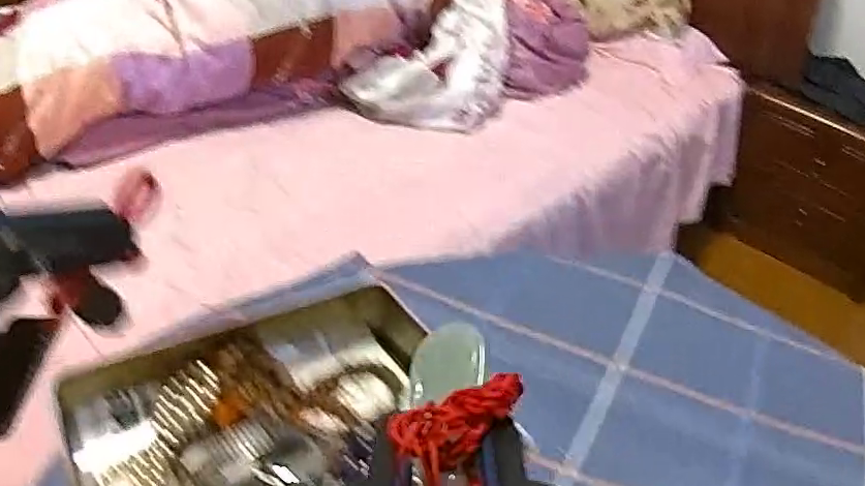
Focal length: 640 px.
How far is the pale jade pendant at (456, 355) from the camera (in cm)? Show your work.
Physical span ≈ 1.7 cm
Opposite edges: (409, 377), (484, 344)
Span in pixels = √((484 − 409)² + (377 − 344)²) = 82 px
Distance from the camera = focal length × physical span ÷ span in pixels = 640 × 1.7 ÷ 82 = 13.3 cm
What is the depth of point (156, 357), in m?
0.300
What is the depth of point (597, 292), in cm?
44.3
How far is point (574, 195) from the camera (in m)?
0.966
